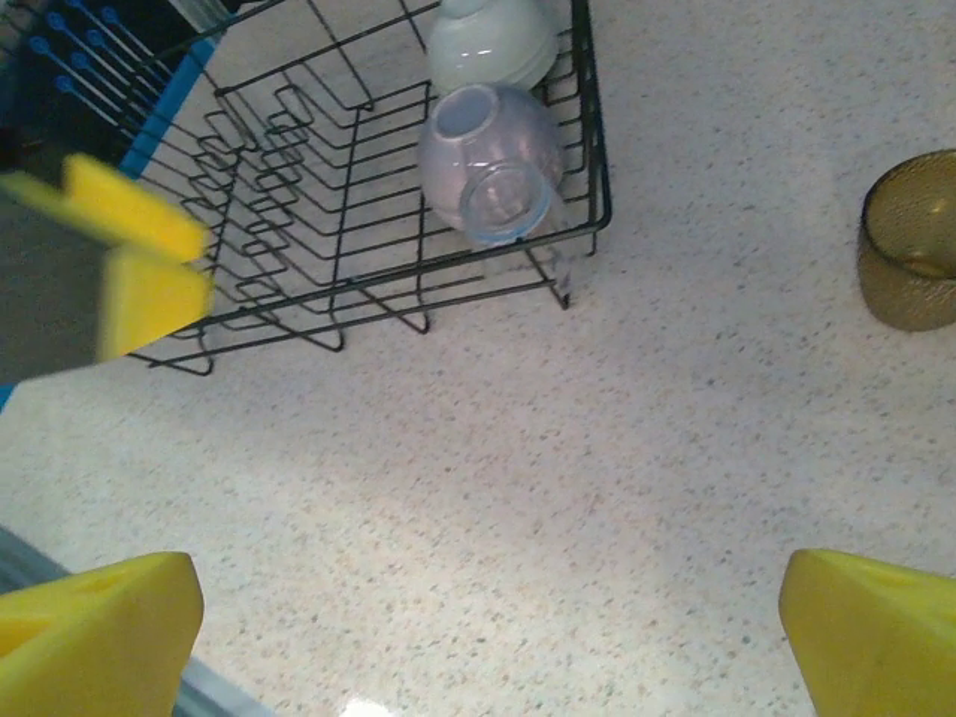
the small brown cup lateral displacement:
22.5 cm to the right
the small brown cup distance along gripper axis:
24.2 cm
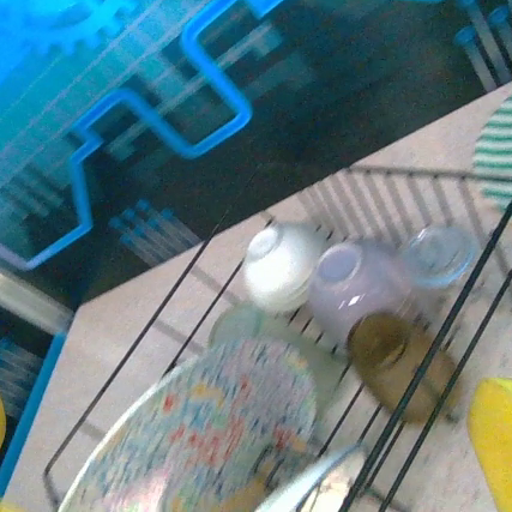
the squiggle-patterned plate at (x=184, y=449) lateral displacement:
3.1 cm to the left
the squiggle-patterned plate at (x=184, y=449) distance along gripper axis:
14.7 cm
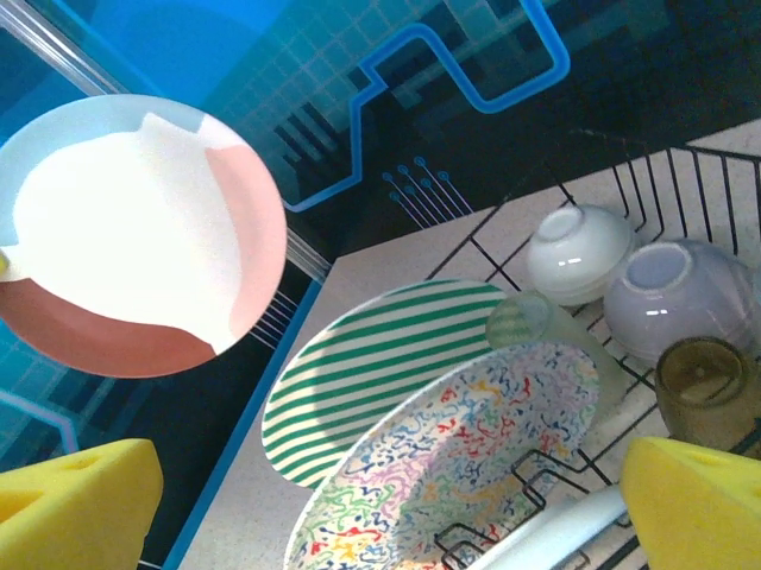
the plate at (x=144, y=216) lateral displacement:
22.0 cm to the left
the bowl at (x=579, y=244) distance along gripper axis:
35.4 cm
